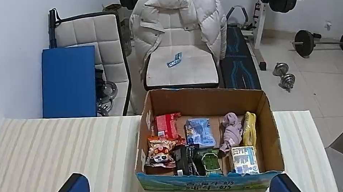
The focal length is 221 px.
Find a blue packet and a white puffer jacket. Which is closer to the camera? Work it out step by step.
Blue packet: pixel (200, 134), depth ≈ 57.1 cm
White puffer jacket: pixel (211, 17), depth ≈ 123.5 cm
Compare the depths: 57.1 < 123.5
Answer: blue packet
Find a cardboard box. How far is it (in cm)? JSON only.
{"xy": [272, 139], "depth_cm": 50.0}
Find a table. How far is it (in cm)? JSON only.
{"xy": [40, 153], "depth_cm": 56.2}
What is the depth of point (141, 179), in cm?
44.0
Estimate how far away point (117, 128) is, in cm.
62.8
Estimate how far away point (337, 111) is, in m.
1.51
